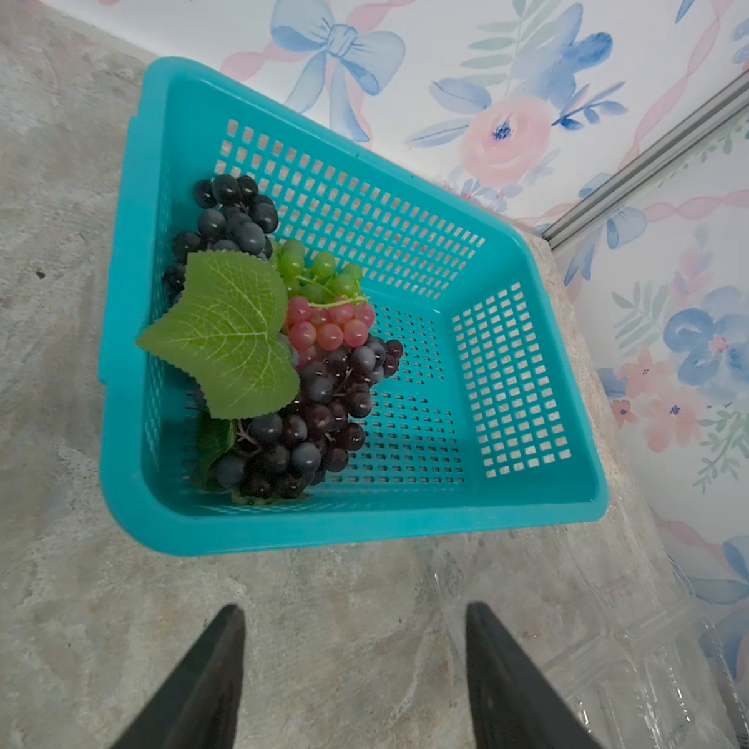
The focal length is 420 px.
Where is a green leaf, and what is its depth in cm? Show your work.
Position in the image: (214, 334)
Edge pixels: (185, 287), (296, 392)
Size in the image = sqrt((296 - 185)**2 + (392 - 287)**2) = 153 px
Actual size ~ 6.9 cm
Distance from the camera = focal length * actual size / size in the image = 420 * 6.9 / 153 = 18.9 cm
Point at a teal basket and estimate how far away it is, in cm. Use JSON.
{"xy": [476, 456], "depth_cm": 40.4}
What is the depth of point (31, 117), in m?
0.29
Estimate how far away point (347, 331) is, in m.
0.30
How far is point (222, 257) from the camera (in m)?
0.19
